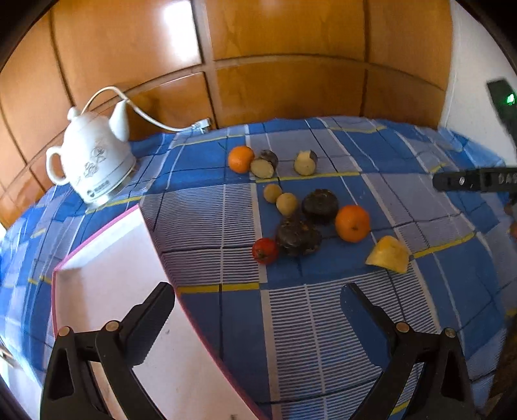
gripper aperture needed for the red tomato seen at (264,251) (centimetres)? 2.5 centimetres
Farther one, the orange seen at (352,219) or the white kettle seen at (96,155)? the white kettle
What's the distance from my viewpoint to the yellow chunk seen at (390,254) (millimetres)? 158 millimetres
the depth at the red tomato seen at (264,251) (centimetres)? 18.2 centimetres
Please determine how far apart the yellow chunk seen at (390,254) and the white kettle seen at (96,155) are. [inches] 17.4 inches
